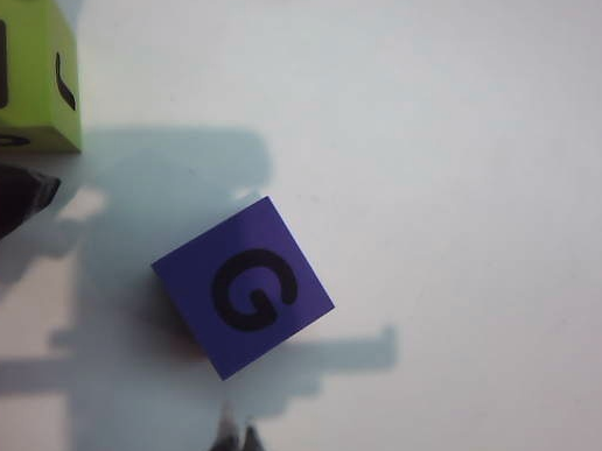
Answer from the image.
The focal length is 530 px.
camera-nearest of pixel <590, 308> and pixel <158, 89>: pixel <158, 89>
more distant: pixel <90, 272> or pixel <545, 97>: pixel <545, 97>
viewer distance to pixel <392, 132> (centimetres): 26
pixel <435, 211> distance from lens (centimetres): 27
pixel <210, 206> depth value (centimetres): 24
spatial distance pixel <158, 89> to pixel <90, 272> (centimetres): 9
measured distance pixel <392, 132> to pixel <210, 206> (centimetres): 10
